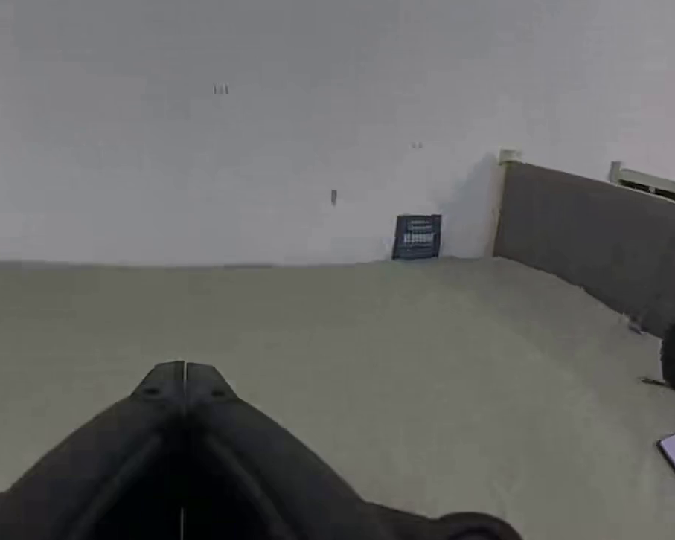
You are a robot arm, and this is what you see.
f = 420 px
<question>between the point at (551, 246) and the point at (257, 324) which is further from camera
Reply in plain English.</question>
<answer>For the point at (551, 246) versus the point at (257, 324), the deeper object is the point at (551, 246).</answer>
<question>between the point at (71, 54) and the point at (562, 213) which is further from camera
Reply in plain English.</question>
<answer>For the point at (71, 54) versus the point at (562, 213), the deeper object is the point at (562, 213).</answer>
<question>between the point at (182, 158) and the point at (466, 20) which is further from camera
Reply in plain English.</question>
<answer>For the point at (182, 158) versus the point at (466, 20), the deeper object is the point at (466, 20).</answer>
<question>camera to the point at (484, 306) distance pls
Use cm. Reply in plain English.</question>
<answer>From where the picture was taken, the point at (484, 306) is about 102.0 centimeters away.</answer>
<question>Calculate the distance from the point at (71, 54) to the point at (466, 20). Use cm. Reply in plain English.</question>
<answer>The direct distance between the point at (71, 54) and the point at (466, 20) works out to 121.4 centimeters.</answer>
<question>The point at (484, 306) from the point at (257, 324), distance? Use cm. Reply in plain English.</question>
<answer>The estimated distance from the point at (257, 324) to the point at (484, 306) is 55.0 centimeters.</answer>
